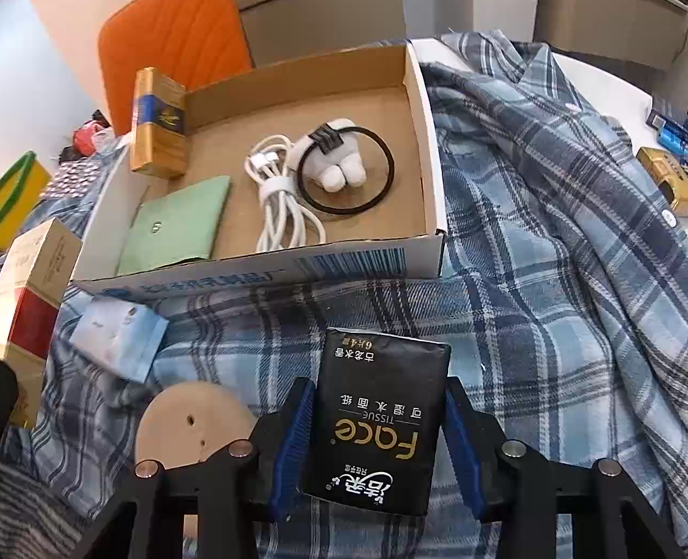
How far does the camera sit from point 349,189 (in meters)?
0.192

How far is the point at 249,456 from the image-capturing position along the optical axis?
70 millimetres

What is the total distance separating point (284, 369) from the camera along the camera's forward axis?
151mm

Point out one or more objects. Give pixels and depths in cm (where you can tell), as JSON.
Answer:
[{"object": "gold pack", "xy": [156, 118], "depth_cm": 19.9}, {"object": "small light-blue tissue pack", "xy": [118, 334], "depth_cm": 15.3}, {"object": "cardboard box", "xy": [268, 270], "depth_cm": 14.8}, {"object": "tan disc", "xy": [188, 427], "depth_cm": 13.4}, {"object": "green wallet", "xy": [178, 226], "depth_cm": 20.5}, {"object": "white cable", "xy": [280, 194]}]

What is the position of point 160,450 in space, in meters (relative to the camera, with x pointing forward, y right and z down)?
(0.130, -0.094, 0.082)

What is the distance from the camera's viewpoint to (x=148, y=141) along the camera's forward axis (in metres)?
0.193

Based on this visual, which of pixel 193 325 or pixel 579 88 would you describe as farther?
pixel 579 88

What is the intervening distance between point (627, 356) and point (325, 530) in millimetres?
156

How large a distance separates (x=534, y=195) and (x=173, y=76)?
2.019 ft

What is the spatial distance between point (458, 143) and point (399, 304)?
0.410 feet

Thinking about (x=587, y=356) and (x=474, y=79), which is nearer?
(x=587, y=356)

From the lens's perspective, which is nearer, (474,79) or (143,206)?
(474,79)

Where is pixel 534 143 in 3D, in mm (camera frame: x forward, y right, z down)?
(149, 102, -77)

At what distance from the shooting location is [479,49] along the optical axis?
0.803ft

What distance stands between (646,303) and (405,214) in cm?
13.7

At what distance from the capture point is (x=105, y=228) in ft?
0.672

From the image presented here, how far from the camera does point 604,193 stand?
4.92 inches

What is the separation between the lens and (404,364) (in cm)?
10.9
